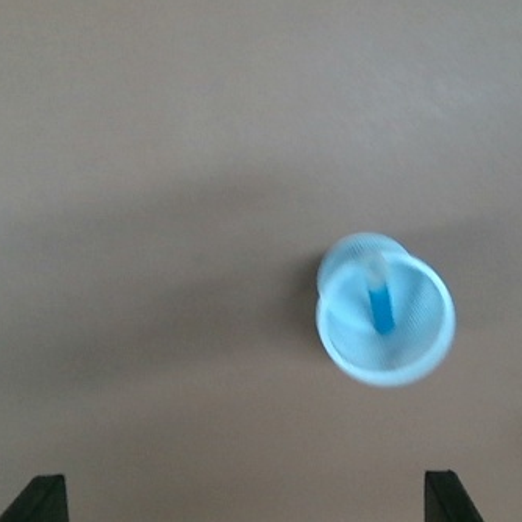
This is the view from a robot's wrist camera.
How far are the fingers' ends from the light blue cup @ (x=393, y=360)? Roughly 0.289 m.
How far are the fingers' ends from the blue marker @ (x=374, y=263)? Roughly 0.253 m.
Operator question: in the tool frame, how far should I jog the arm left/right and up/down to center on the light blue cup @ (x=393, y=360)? Right by 0.091 m, then down by 0.043 m.
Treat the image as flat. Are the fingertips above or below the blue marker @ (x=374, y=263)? Below.
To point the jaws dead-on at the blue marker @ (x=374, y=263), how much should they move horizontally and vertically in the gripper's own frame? Right by 0.071 m, then up by 0.031 m.
